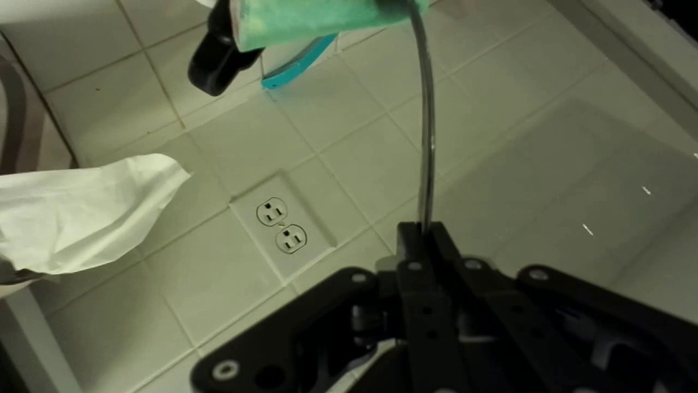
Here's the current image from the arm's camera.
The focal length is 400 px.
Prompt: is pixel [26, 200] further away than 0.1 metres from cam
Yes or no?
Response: yes

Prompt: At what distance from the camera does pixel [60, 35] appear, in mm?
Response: 303

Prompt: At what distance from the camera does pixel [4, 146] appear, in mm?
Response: 229

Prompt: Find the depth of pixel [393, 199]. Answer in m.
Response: 0.478

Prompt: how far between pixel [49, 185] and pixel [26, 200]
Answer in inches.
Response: 0.5

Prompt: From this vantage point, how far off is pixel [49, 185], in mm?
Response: 224

